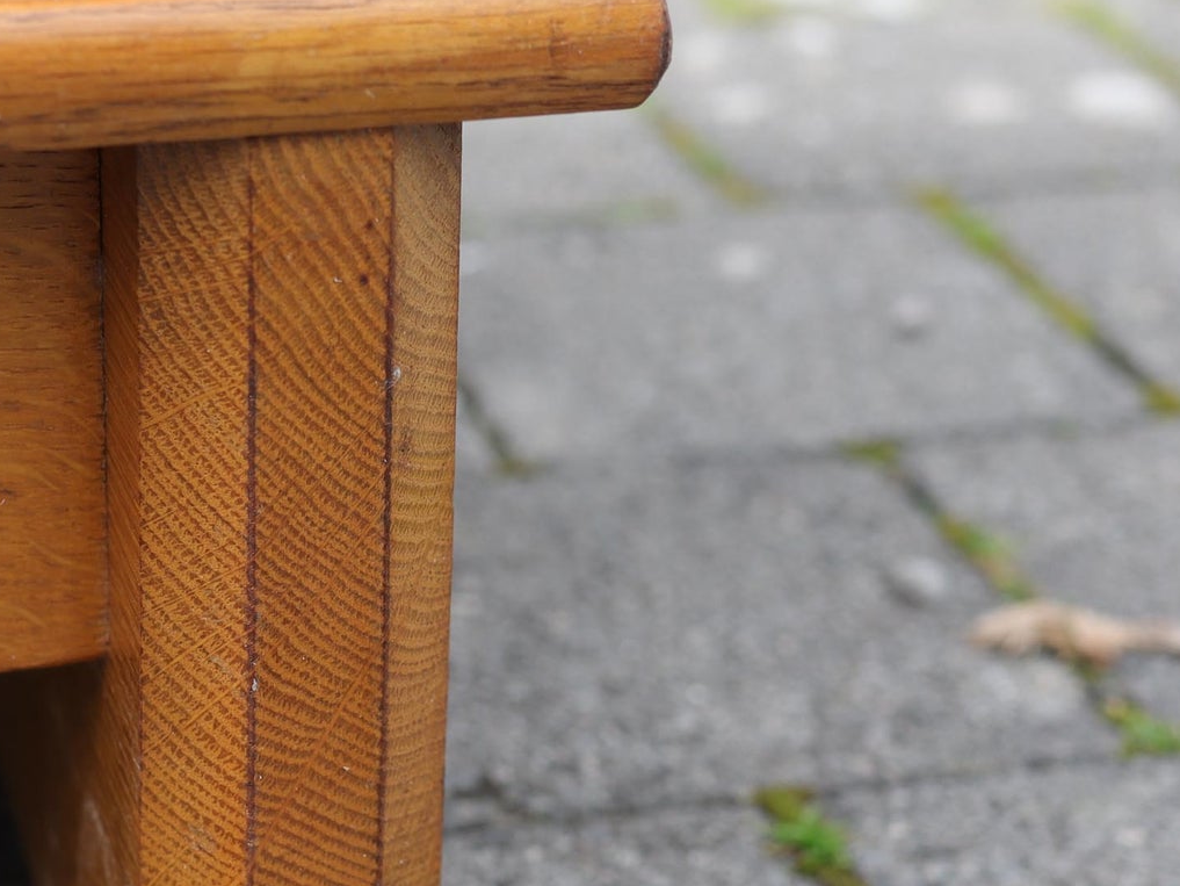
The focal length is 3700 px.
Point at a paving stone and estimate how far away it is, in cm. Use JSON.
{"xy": [721, 639], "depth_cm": 76.7}
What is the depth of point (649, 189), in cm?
97.8
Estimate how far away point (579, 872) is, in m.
0.687
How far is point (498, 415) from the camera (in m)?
0.855
